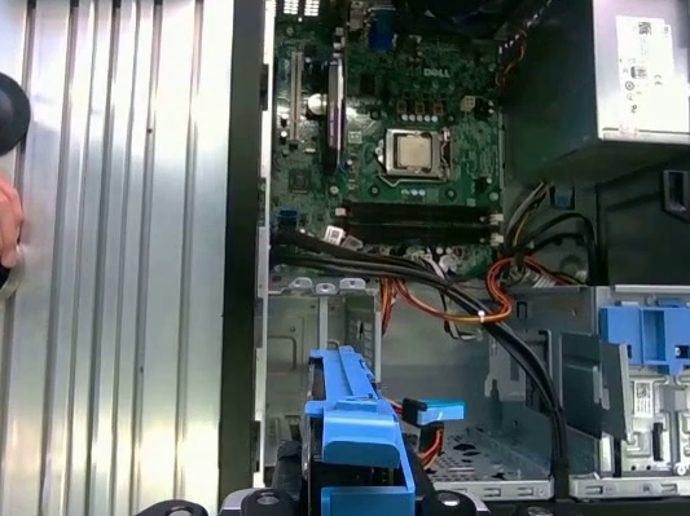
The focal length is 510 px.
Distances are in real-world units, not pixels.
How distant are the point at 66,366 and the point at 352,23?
0.415 meters

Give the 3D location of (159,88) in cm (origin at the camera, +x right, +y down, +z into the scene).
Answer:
(-18.0, -16.5, 48.9)

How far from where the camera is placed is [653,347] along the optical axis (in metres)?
0.355

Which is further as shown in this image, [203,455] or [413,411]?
[203,455]

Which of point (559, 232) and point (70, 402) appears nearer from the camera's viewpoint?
point (70, 402)

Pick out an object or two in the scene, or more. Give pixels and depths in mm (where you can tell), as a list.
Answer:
- disk [357,463]: 112 mm
- grey metal drive cage [319,347]

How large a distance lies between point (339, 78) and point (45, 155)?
0.286m

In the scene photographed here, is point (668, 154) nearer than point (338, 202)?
Yes

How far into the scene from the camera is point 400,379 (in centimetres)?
49.6

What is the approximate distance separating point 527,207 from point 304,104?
0.771ft

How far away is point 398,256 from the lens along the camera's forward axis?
475mm

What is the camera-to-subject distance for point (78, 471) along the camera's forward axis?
0.449m

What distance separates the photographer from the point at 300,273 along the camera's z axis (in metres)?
0.452

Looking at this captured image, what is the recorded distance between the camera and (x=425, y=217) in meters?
0.493

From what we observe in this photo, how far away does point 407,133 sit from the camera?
499 millimetres

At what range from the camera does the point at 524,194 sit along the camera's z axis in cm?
52.1

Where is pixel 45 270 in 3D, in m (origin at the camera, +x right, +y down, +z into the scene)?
(-0.278, 0.012, 0.459)

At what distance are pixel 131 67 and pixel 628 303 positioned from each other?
0.474 m
